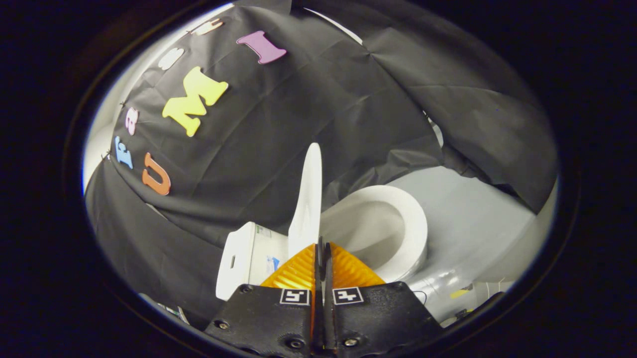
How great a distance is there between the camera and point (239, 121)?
61.2 centimetres

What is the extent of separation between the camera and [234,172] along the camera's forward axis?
0.76 metres

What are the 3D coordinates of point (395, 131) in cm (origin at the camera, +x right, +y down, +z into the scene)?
(42.5, -33.6, 82.5)

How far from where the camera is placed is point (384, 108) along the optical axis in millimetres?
727

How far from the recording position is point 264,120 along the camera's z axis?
0.65 m

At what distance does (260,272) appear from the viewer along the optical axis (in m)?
0.38

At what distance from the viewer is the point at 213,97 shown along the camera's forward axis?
0.48 meters

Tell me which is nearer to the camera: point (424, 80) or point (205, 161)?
point (424, 80)

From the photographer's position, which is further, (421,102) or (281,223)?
(281,223)

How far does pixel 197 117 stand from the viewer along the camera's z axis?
511 mm

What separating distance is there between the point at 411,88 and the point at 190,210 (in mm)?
1522

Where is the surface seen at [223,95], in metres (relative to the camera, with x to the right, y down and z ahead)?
(-0.443, -0.438, 0.501)

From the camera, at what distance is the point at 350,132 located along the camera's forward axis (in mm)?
834

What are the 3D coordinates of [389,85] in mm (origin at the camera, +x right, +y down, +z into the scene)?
(333, -553, 611)

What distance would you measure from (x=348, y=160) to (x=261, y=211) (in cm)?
66.7

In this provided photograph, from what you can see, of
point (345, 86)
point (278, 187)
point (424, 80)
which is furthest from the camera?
point (278, 187)

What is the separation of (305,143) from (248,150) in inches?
11.43

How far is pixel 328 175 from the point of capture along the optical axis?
38.20 inches

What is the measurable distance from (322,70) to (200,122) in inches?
25.15

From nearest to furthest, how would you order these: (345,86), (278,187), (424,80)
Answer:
(424,80), (345,86), (278,187)

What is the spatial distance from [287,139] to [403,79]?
0.68m

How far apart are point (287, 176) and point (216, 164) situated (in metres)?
0.41
